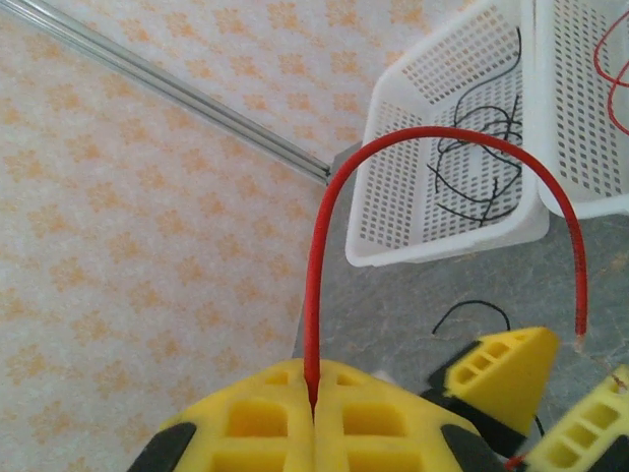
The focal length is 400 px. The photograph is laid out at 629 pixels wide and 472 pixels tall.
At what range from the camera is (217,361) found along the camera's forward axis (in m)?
0.756

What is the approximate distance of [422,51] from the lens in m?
0.590

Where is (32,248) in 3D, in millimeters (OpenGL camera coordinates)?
(-445, -20, -624)

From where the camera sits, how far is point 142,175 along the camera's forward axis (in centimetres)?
74.2

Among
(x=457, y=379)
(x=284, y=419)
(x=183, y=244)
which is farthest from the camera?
(x=183, y=244)

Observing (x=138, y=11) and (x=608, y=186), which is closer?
(x=608, y=186)

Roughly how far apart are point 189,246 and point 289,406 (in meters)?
0.737

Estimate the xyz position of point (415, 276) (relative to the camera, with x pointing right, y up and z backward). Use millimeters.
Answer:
(145, -58, -572)

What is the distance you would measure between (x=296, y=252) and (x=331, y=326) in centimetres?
25.2

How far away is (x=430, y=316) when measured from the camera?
0.523 metres

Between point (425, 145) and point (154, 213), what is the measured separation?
0.500 metres

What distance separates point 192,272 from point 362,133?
441 millimetres

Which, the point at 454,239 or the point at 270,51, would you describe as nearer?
the point at 454,239

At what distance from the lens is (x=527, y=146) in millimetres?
365

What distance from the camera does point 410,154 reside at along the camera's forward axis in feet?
2.075

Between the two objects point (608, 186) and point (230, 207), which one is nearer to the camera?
point (608, 186)

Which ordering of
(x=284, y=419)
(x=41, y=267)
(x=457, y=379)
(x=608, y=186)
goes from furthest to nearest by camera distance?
(x=41, y=267) → (x=608, y=186) → (x=457, y=379) → (x=284, y=419)

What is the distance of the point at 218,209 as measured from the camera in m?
0.817

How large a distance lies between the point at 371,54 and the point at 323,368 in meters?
0.645

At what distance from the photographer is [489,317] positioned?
17.82 inches

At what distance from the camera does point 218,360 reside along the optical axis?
2.486 feet

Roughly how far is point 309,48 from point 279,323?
53.6 cm

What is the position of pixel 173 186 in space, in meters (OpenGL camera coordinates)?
(-0.274, 0.096, -0.771)
